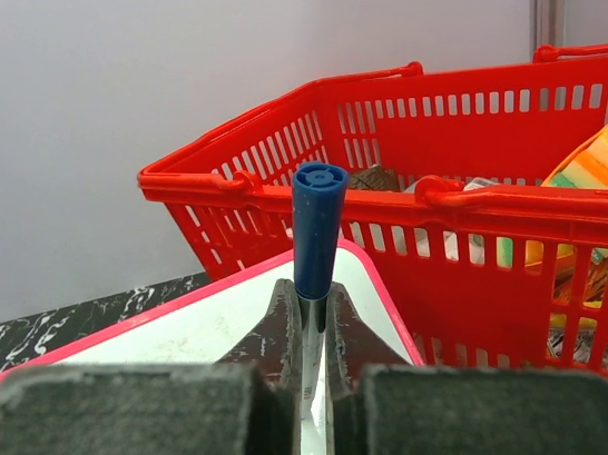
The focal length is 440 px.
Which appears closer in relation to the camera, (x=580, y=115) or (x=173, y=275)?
(x=580, y=115)

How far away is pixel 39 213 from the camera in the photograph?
0.654m

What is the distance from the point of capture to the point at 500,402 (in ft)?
0.104

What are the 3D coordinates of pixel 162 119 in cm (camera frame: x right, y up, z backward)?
(-19.3, 14.7, -60.6)

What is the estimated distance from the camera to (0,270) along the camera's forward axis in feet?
2.275

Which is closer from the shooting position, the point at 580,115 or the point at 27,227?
the point at 580,115

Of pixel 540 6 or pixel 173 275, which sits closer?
pixel 540 6

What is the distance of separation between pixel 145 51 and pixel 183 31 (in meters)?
0.055

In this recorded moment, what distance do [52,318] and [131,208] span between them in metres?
0.231

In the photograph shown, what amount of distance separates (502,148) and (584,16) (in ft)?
0.723

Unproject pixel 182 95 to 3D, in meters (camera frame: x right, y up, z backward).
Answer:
(-0.162, 0.177, -0.593)

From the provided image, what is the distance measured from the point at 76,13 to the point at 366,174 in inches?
15.80

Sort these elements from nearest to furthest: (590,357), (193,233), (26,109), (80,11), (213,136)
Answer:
(590,357) → (193,233) → (213,136) → (80,11) → (26,109)

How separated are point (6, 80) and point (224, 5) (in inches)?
11.56

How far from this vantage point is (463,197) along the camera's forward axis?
0.217 m

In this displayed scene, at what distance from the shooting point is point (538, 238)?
0.211 meters

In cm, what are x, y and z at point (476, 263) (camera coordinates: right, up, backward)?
(10.3, -2.1, -25.7)

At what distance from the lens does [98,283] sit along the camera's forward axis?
0.717m

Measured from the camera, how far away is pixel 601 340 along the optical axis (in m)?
0.234

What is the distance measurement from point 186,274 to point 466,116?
1.592 feet

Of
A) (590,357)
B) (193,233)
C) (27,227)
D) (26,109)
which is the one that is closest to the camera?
(590,357)

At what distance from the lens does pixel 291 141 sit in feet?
1.849

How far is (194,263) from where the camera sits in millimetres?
711
